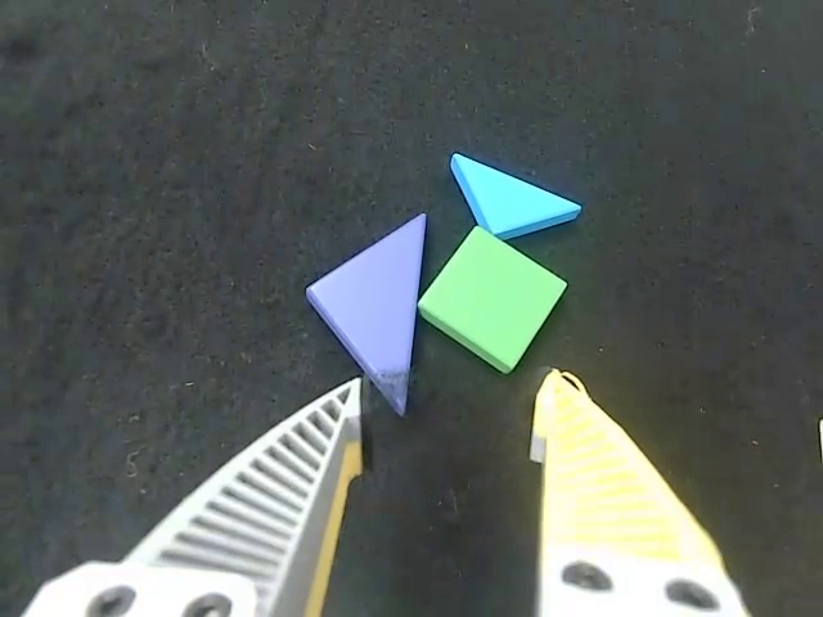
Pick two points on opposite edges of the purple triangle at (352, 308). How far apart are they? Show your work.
True size ~ 3.2 cm
Endpoints: (310, 304), (416, 315)
Size in pixels = sqrt((416 - 310)**2 + (315 - 304)**2) = 107 px
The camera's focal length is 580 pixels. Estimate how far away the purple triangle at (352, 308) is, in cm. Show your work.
Depth = focal length * true size / size in pixels = 580 * 3.2 / 107 = 17.3 cm
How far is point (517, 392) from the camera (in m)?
0.179
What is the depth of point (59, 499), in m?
0.158
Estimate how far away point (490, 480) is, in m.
0.169
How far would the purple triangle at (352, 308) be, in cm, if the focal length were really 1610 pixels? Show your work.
Depth = focal length * true size / size in pixels = 1610 * 3.2 / 107 = 48.1 cm
